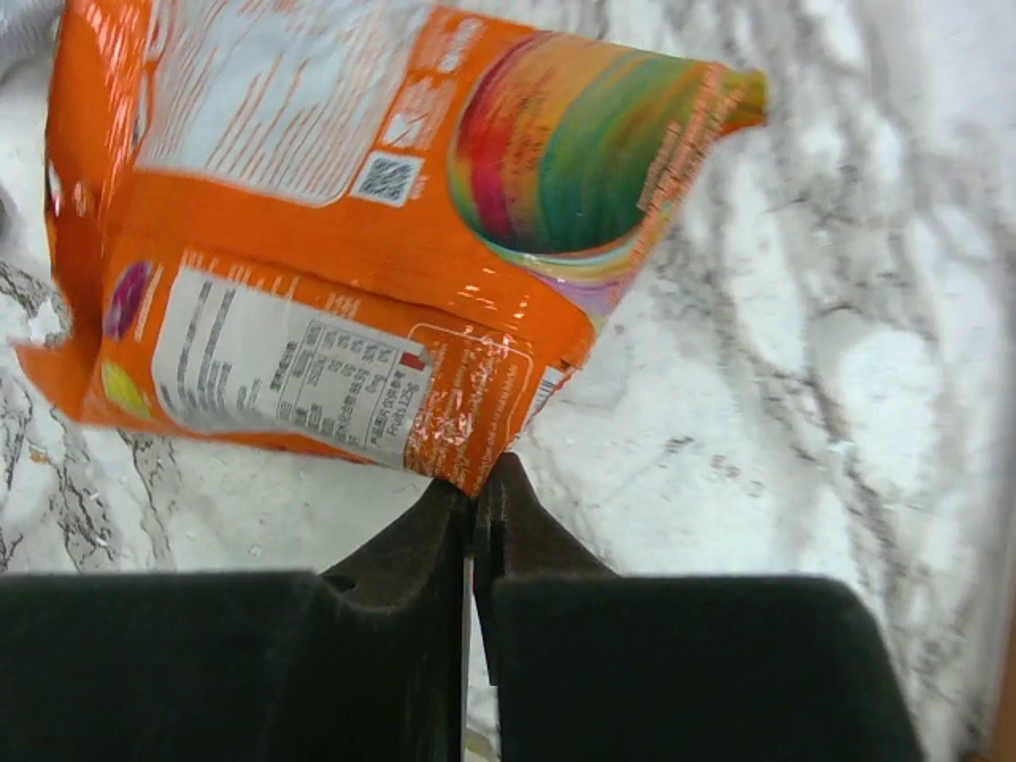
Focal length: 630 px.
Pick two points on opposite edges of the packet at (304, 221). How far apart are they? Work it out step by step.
True span: about 12.8 cm
Edges: (47, 174), (631, 282)
Span in the image = sqrt((631 - 47)^2 + (282 - 174)^2) = 594 px
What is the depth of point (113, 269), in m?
0.131
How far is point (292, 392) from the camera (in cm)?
12.1
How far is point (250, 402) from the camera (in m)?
0.123
